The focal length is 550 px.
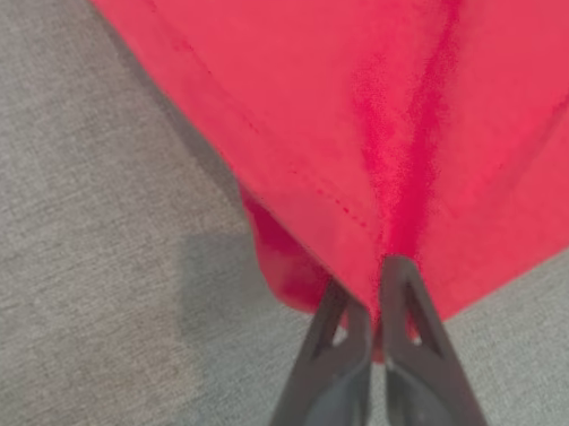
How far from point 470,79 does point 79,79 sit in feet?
0.405

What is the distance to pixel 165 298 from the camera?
7.05 inches

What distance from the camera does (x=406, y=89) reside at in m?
0.179

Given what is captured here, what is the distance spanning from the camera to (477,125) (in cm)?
17.5

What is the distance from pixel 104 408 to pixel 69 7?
12.3 centimetres

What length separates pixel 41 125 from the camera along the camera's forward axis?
179 millimetres

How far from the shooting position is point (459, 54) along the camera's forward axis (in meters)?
0.183

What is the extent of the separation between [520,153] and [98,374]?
0.490 ft

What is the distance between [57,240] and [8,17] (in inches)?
2.71

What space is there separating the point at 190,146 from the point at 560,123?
0.123 metres

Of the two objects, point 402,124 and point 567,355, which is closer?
point 402,124

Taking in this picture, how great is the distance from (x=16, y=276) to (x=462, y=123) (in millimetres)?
143

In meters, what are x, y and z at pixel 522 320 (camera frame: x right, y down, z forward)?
(0.091, 0.041, 0.200)

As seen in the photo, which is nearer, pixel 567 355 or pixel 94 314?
pixel 94 314

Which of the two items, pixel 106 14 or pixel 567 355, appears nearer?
pixel 106 14

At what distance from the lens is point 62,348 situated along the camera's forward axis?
0.174 metres

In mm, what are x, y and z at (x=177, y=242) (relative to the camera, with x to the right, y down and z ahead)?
(-32, 9, 181)

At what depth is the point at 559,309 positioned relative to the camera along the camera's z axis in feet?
0.664

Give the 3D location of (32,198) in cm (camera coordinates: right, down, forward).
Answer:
(-7.3, -0.4, 17.7)

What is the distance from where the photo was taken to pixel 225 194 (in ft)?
0.604

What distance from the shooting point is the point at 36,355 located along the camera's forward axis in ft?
0.568
